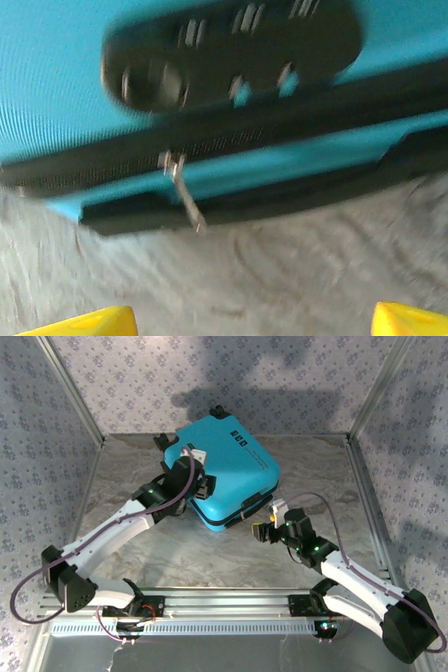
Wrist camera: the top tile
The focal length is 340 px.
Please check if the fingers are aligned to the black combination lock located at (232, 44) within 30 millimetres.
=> No.
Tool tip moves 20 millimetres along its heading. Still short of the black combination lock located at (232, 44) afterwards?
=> Yes.
